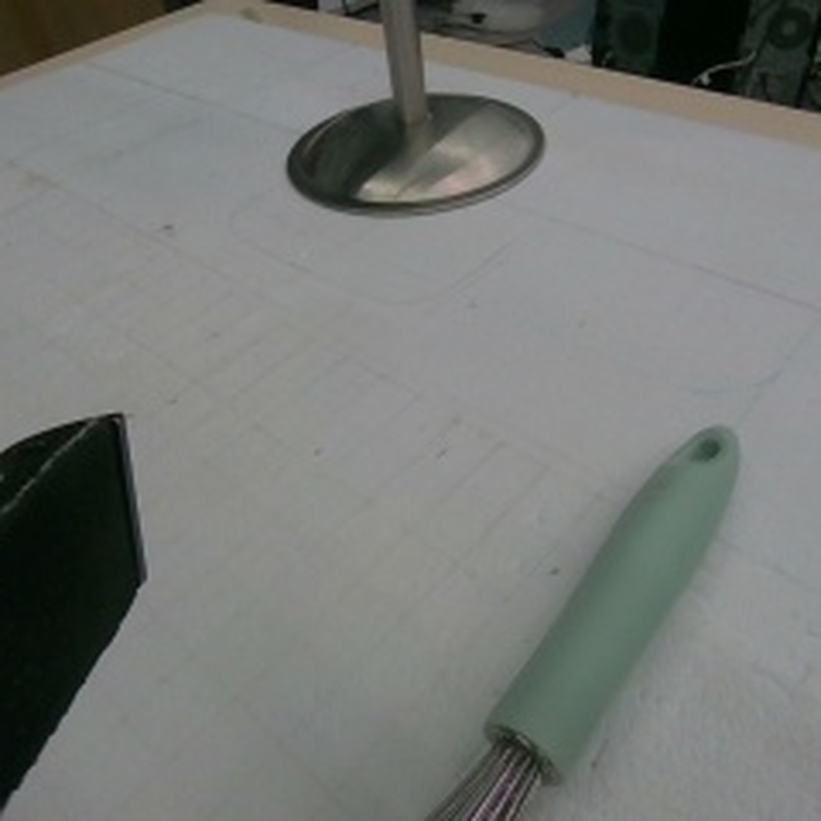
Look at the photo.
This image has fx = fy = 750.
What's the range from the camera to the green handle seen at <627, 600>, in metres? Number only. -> 0.19
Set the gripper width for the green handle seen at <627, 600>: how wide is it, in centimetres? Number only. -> 2
